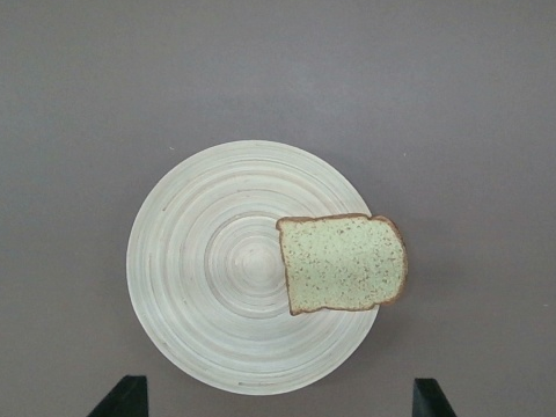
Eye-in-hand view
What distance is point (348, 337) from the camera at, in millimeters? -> I'd say 520 millimeters.
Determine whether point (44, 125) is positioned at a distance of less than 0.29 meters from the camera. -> No.
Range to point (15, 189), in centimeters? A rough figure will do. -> Its depth is about 57 centimeters.
